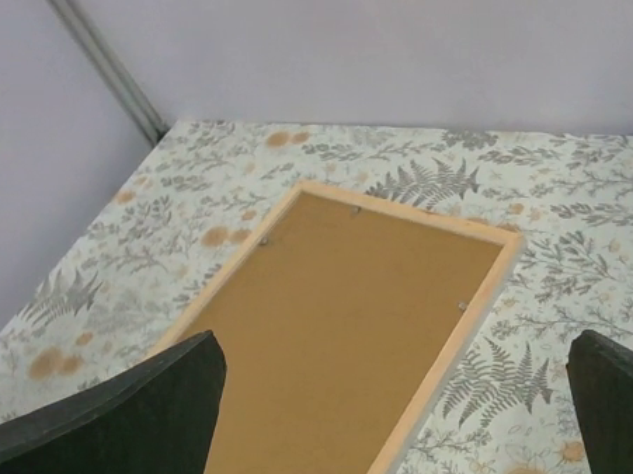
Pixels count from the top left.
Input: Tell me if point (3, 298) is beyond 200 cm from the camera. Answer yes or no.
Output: No
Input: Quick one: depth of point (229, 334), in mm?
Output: I'd estimate 717 mm.
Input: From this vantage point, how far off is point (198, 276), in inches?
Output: That's 32.2 in.
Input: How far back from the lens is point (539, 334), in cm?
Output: 58.1 cm.
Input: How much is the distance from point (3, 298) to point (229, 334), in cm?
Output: Roughly 41.9 cm.
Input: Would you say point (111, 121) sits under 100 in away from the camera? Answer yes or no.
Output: Yes
